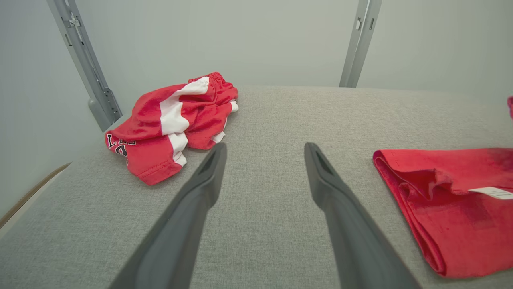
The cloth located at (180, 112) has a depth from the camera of 277mm.
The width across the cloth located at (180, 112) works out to 98mm.
